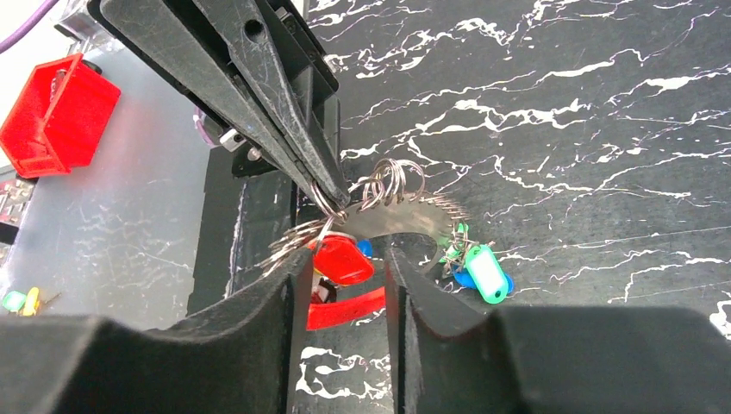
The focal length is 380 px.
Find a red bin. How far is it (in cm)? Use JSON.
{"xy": [56, 116], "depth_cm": 52.9}
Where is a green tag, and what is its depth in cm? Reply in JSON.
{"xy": [486, 272], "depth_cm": 25.0}
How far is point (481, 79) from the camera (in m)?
0.370
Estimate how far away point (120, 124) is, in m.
0.589
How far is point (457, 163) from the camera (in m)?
0.344
